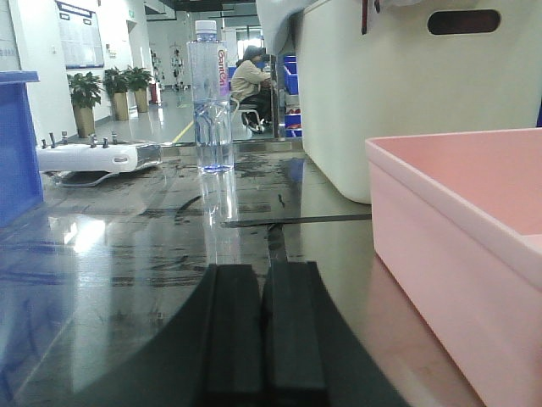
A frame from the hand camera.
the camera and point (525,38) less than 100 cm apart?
yes
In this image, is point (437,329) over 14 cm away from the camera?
yes
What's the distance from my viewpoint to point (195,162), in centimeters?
The depth is 73.1 cm.
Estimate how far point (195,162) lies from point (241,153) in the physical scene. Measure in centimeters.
Roughly 10.9 cm in a straight line.
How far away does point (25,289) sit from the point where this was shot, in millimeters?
I'd say 333 mm.
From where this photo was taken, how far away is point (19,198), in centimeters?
Roughly 49.2 cm from the viewpoint.
